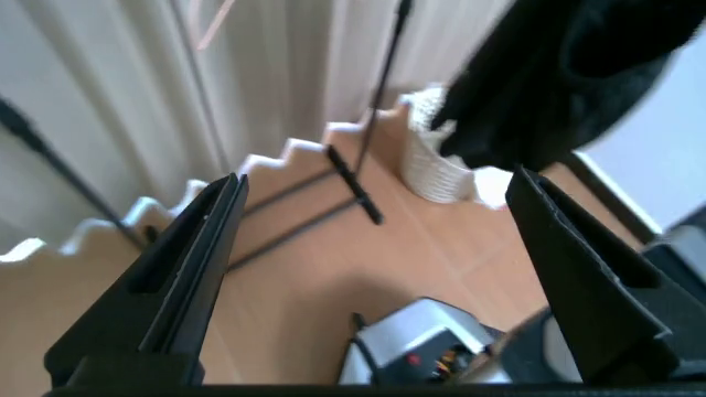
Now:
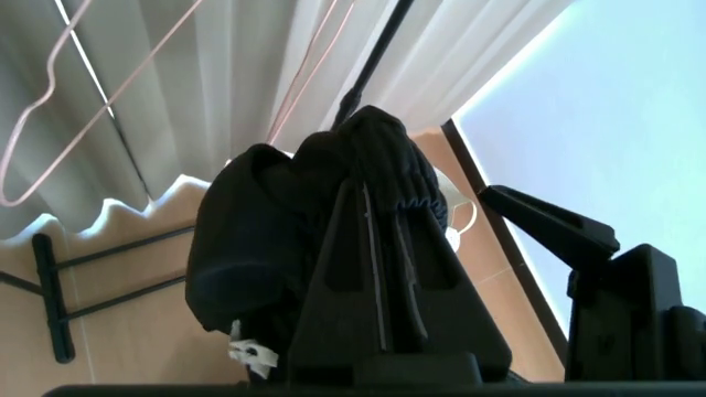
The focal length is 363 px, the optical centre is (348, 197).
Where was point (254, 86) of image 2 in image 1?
[307, 39]
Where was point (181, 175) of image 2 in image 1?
[250, 155]
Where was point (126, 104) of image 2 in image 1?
[207, 70]
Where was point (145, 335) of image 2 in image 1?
[252, 296]
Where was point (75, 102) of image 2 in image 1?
[169, 72]
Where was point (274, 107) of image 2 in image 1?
[326, 59]
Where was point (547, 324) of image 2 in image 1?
[634, 232]
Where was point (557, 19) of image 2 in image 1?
out of view
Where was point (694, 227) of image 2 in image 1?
out of view
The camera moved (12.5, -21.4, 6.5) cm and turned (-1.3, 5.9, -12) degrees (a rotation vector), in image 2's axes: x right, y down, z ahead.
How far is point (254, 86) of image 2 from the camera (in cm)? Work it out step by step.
Match in image 1: (307, 39)
Lens distortion: small
With the camera's turn undone = (307, 39) rotated by (1.3, -5.9, 12) degrees = (304, 18)
Parallax in y = 18 - 86 = -68 px
Pixels from centre = 18 - 197 = -179 px
Depth = (focal length × move down - pixels from centre × move ahead) / parallax = (363 × (-21.4) - (-179) × 6.5) / (-68) = (-7768.2 - (-1163.5)) / (-68) = -6604.7 / (-68) = 97.1 cm
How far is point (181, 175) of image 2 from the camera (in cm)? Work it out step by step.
Match in image 1: (250, 155)
Lens distortion: small
With the camera's turn undone = (250, 155) rotated by (1.3, -5.9, 12) degrees = (221, 121)
Parallax in y = 121 - 175 = -54 px
Pixels from centre = 121 - 197 = -76 px
Depth = (focal length × move down - pixels from centre × move ahead) / parallax = (363 × (-21.4) - (-76) × 6.5) / (-54) = (-7768.2 - (-494)) / (-54) = -7274.2 / (-54) = 134.7 cm
